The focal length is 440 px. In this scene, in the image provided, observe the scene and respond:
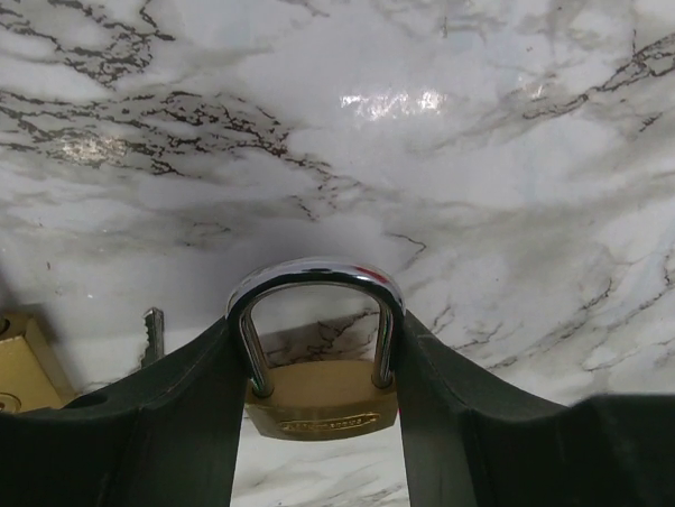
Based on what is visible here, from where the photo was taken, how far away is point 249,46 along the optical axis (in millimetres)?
102

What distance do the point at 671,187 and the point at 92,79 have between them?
192mm

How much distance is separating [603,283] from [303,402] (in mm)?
140

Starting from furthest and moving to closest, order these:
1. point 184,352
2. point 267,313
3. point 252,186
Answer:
point 267,313
point 252,186
point 184,352

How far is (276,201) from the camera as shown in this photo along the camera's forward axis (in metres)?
0.13

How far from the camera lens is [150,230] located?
125mm

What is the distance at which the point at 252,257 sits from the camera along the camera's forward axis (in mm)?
138

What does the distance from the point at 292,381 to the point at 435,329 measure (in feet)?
0.21

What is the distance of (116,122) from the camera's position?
106 millimetres

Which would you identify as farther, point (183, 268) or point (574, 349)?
point (574, 349)

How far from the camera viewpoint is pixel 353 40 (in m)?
0.11

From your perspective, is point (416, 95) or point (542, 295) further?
point (542, 295)

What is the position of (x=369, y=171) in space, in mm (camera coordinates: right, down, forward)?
(9, -24, 129)

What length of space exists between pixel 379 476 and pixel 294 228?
18.2 cm

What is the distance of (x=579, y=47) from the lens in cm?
12.1

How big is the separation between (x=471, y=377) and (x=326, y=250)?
0.07m

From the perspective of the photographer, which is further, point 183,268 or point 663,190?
point 663,190

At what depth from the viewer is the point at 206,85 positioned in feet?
0.35

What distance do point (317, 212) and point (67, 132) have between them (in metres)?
0.07

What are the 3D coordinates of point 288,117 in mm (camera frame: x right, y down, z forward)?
(-13, -35, 114)

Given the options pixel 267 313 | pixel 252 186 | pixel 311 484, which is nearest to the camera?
pixel 252 186

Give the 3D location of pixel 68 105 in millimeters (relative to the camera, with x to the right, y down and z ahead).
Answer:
(-62, -34, 101)

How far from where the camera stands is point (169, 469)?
7.3 cm
